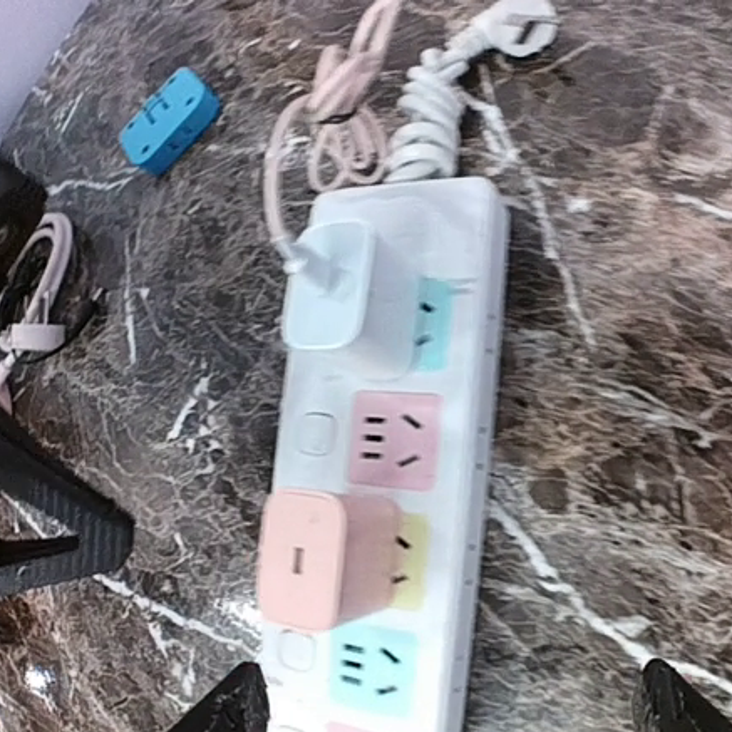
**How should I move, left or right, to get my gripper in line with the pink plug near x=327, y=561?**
left

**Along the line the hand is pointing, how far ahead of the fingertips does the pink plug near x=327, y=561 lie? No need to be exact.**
2 in

